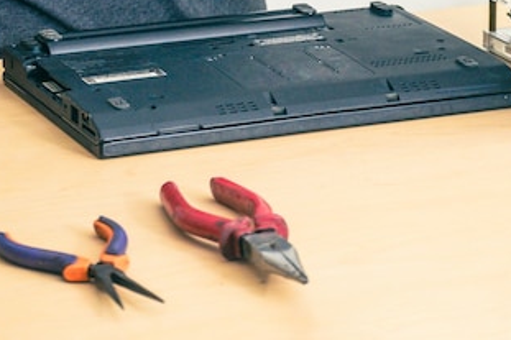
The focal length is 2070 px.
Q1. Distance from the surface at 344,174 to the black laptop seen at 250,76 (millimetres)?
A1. The black laptop seen at 250,76 and the surface at 344,174 sit about 133 mm from each other.

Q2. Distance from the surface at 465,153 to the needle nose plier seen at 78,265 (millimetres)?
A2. The needle nose plier seen at 78,265 and the surface at 465,153 sit about 287 mm from each other.

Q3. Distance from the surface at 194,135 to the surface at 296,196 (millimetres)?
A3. The surface at 296,196 and the surface at 194,135 sit about 104 mm from each other.

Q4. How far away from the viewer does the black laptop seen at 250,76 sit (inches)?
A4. Relative to the camera, the black laptop seen at 250,76 sits at a depth of 53 in.

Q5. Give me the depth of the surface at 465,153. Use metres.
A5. The surface at 465,153 appears at a camera distance of 1.28 m.

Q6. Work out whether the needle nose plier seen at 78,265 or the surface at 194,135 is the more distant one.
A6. Between the needle nose plier seen at 78,265 and the surface at 194,135, the one lying at greater depth is the surface at 194,135.

